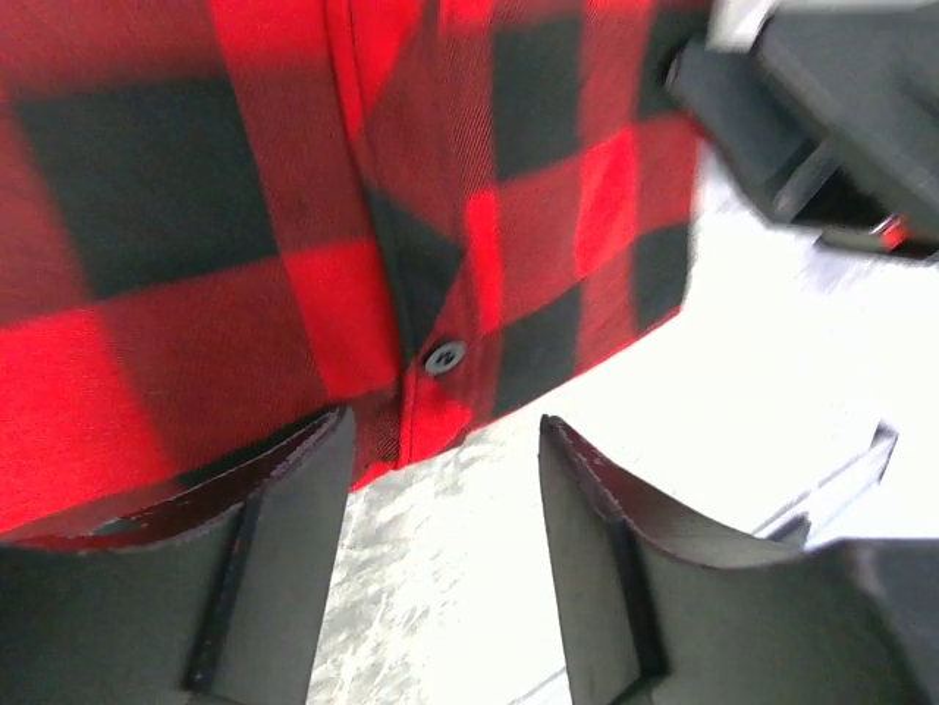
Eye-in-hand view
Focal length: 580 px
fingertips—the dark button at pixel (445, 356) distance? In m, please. 0.038 m
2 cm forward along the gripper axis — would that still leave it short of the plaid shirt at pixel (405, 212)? yes
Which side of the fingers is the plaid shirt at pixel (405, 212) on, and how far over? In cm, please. 1.1 cm to the left
